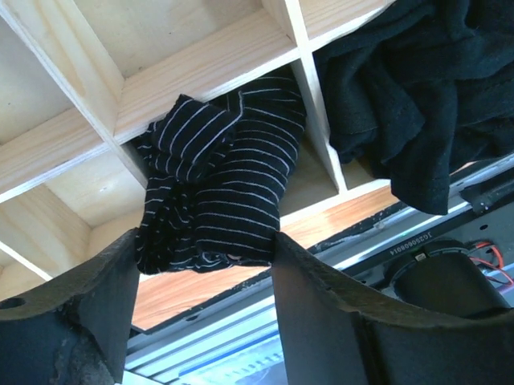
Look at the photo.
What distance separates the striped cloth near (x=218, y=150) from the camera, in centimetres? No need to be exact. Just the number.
13
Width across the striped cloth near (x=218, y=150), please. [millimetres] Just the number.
58
